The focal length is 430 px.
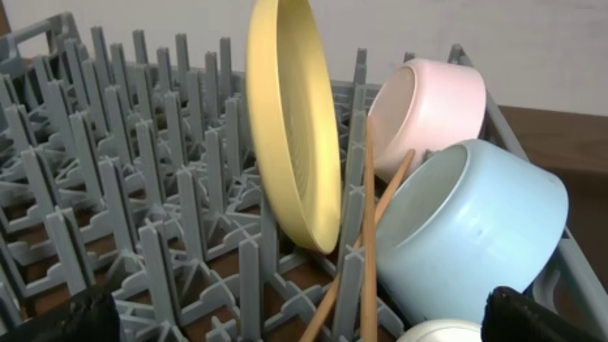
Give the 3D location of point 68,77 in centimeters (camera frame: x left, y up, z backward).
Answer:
(29.4, 11.7, -51.7)

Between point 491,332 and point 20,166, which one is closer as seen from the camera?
point 491,332

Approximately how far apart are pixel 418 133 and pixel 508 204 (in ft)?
0.358

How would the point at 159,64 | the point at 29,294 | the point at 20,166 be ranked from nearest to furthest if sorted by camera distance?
the point at 29,294 < the point at 20,166 < the point at 159,64

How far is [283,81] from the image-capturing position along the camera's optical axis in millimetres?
318

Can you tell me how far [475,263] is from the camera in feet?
0.666

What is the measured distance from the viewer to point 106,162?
26.9cm

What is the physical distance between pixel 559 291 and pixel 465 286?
54mm

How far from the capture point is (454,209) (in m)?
0.211

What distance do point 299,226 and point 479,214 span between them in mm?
91

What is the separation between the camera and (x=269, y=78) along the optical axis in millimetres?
208

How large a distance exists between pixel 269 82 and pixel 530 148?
40.5 centimetres

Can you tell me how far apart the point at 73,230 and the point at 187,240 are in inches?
3.09

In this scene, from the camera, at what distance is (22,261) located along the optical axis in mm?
304

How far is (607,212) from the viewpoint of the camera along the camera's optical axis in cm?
40.1

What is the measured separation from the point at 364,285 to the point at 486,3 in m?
0.457

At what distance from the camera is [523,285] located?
199 mm

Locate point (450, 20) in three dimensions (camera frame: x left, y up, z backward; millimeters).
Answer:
(-189, 194, -542)

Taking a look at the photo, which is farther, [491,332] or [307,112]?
[307,112]

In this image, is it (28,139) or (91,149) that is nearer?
(91,149)

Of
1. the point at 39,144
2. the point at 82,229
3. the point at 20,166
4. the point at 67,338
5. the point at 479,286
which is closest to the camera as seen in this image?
the point at 67,338

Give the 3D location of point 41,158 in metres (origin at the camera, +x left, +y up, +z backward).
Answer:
(0.176, 0.008, -0.278)

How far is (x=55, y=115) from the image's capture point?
400 mm
